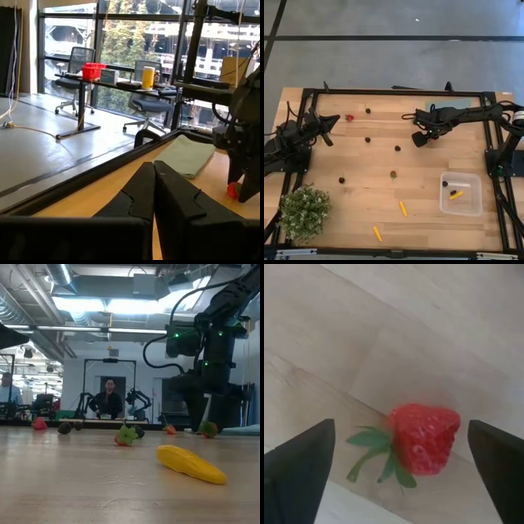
How far is the strawberry at pixel <423, 437> from where the fingertips are? Answer in centimetres. Round it.
Answer: Roughly 1 centimeter
